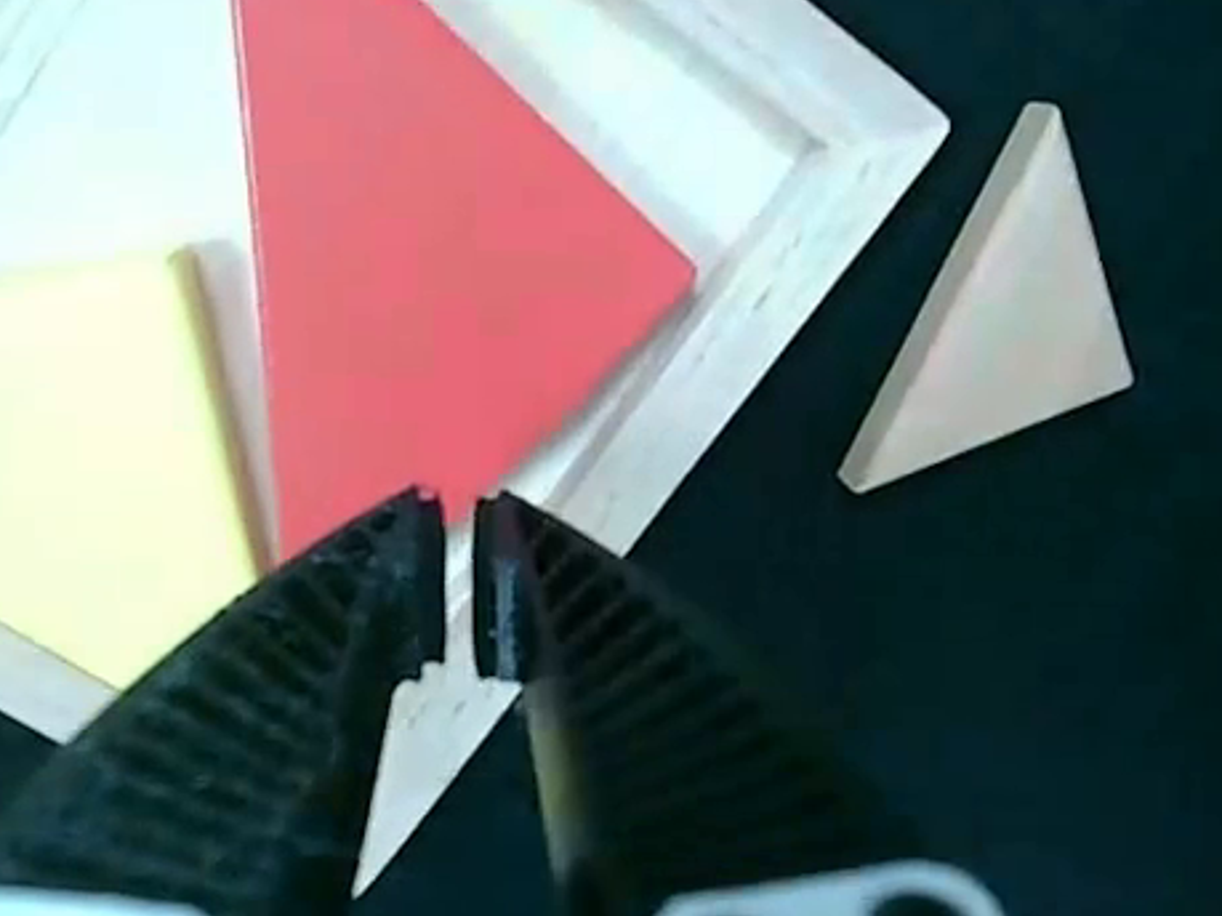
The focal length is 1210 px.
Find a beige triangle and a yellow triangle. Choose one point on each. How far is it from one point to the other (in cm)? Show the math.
Beige triangle: at (1015, 342), depth ≈ 14.3 cm
Yellow triangle: at (17, 435), depth ≈ 14.6 cm
Offset across the image ≈ 12.0 cm
Depth offset = 14.6 − 14.3 = 0.3 cm
Total distance = √(offset across the image² + depth offset²) = √(12.0² + 0.3²) = 12.0 cm
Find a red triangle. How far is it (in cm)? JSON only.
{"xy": [459, 275], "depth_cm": 14.3}
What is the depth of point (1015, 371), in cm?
14.4
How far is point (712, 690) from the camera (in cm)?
9.9
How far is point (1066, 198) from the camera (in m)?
0.14
